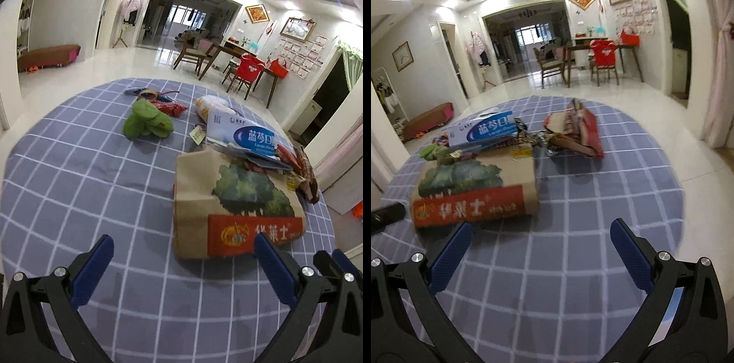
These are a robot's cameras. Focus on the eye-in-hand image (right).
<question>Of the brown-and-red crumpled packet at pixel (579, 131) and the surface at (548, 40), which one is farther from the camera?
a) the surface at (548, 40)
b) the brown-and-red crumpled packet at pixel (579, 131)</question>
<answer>a</answer>
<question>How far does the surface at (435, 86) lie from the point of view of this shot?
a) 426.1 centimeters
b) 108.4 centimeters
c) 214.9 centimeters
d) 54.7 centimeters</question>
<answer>c</answer>
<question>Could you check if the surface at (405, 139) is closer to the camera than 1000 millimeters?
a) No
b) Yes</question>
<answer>a</answer>
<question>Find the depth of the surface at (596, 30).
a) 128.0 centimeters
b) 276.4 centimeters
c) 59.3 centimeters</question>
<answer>b</answer>
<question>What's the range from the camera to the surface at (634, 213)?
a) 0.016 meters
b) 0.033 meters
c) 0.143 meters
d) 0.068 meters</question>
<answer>c</answer>
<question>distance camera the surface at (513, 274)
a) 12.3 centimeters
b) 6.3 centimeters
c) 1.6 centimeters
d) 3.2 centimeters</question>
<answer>a</answer>
